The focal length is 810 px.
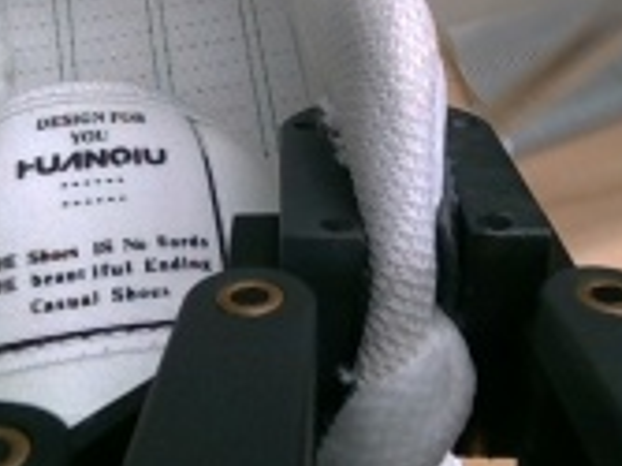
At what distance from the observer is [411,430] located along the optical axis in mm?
79

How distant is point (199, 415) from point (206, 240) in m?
0.046

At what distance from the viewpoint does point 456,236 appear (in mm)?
85

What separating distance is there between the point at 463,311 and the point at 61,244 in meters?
0.051

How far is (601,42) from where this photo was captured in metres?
0.265

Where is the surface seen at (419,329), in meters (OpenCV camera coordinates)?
(0.011, 0.009, 0.081)

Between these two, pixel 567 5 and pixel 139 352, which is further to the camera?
pixel 567 5

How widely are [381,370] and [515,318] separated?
1.4 cm

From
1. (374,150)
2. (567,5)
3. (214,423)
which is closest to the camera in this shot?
(214,423)

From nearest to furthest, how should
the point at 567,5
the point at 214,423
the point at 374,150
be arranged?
the point at 214,423
the point at 374,150
the point at 567,5

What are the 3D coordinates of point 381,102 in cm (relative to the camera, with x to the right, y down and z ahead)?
(0.8, -1.4, 8.7)

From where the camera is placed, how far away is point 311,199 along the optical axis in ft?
0.288

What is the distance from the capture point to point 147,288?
0.100 m

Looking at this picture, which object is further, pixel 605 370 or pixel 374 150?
pixel 374 150

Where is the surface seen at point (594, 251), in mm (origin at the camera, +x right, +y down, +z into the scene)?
(85, 5, 246)

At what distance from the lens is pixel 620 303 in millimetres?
75

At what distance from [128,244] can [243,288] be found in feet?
0.103

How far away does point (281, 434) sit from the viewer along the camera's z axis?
5.9cm

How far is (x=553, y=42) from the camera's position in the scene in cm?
26.0

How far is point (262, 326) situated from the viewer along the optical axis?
0.232 ft

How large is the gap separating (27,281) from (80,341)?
0.035 ft

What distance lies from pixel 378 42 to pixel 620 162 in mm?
195
